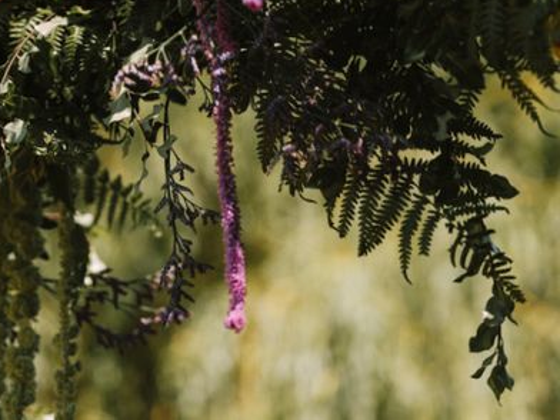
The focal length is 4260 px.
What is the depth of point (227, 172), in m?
2.605
